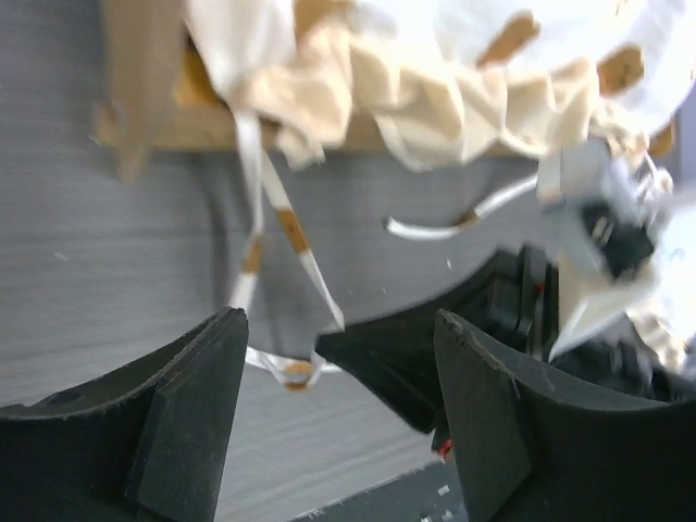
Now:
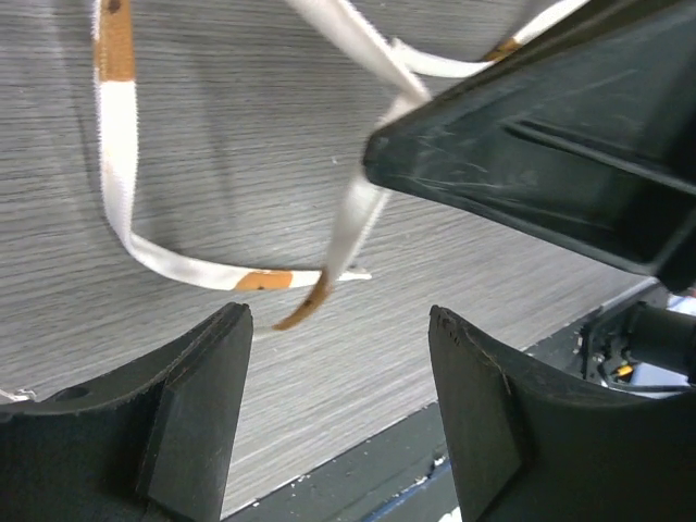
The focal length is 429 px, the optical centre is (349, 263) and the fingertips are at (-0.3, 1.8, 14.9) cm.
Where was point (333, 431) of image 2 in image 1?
[340, 478]
